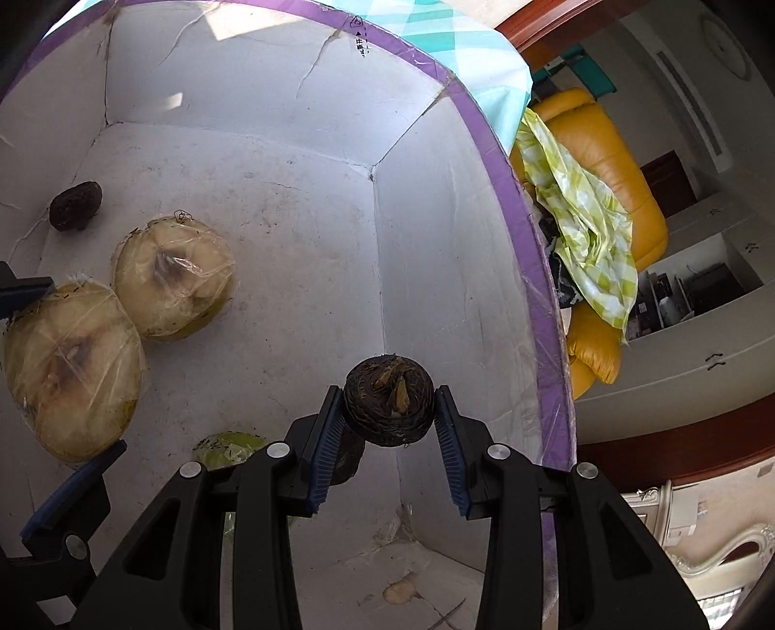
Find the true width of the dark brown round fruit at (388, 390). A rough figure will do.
3 cm
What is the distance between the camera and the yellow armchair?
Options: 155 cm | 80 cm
80 cm
